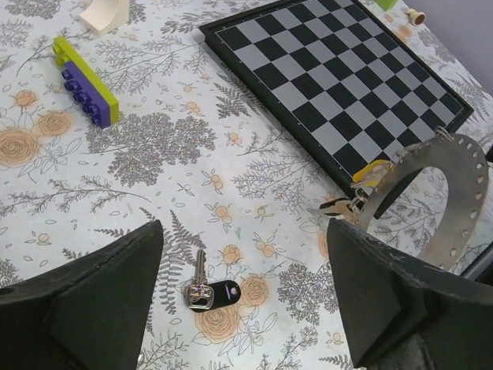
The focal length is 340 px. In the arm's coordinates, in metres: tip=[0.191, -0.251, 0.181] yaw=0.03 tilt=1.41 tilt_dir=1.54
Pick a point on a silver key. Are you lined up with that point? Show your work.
Silver key: pixel (199, 295)
Going straight down, the gripper lands at: (181, 301)
Offset right in the picture: about 0.014 m
Offset up in the picture: about 0.004 m
Picture right, in the arm's axes = (cos(yaw), sin(yaw)) = (cos(0.03), sin(0.03)) = (1.000, 0.030)
Picture up, in the arm's axes = (-sin(yaw), cos(yaw)) = (-0.030, 1.000)
Move = offset right * picture right + offset up * picture up = 0.014 * (1.000, 0.030) + 0.004 * (-0.030, 1.000) = (0.014, 0.004) m
Target = tip + move = (0.191, -0.251) + (0.014, 0.004) = (0.205, -0.247) m
Distance to move = sqrt(0.014^2 + 0.004^2) = 0.015 m
Lined up (within 0.02 m)? 0.015 < 0.02, so yes
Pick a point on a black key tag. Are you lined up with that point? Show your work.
Black key tag: pixel (227, 289)
Going straight down, the gripper lands at: (181, 301)
Offset right in the picture: about 0.038 m
Offset up in the picture: about 0.012 m
Picture right, in the arm's axes = (cos(yaw), sin(yaw)) = (cos(0.03), sin(0.03)) = (1.000, 0.030)
Picture up, in the arm's axes = (-sin(yaw), cos(yaw)) = (-0.030, 1.000)
Move = offset right * picture right + offset up * picture up = 0.038 * (1.000, 0.030) + 0.012 * (-0.030, 1.000) = (0.038, 0.013) m
Target = tip + move = (0.191, -0.251) + (0.038, 0.013) = (0.229, -0.238) m
Distance to move = sqrt(0.038^2 + 0.013^2) = 0.040 m
Lined up (within 0.02 m)? 0.040 >= 0.02, so no
